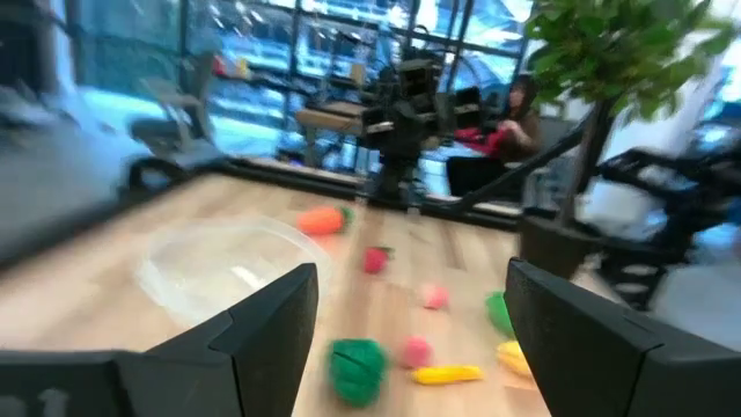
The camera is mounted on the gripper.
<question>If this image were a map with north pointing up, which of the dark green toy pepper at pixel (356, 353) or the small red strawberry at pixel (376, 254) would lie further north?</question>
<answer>the small red strawberry</answer>
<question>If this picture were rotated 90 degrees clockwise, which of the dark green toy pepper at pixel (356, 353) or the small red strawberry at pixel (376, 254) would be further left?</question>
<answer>the dark green toy pepper</answer>
